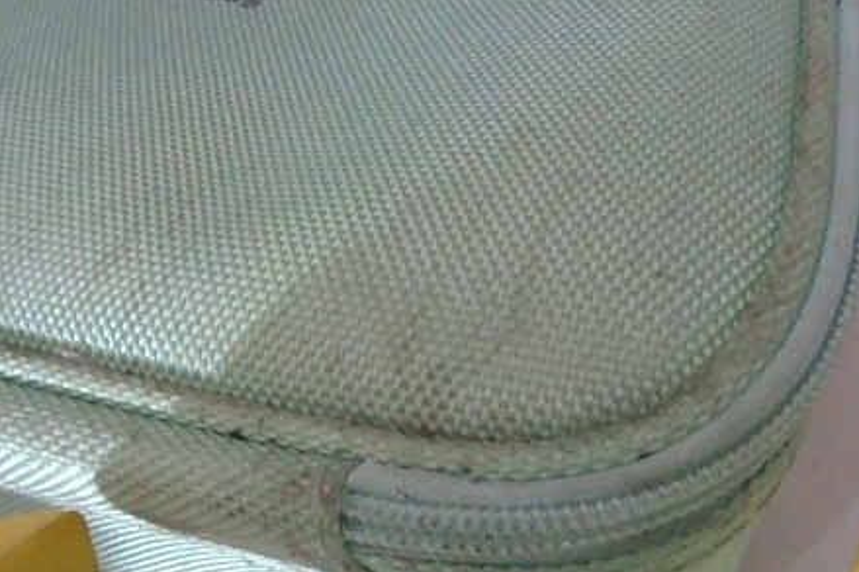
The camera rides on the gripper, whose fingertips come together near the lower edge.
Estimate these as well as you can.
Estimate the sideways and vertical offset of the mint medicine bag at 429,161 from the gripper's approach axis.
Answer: It's 0.006m left and 0.039m up in the gripper's frame.
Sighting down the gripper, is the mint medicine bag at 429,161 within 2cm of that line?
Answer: No.
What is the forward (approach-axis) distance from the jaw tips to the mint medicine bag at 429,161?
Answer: About 0.032m, forward only.
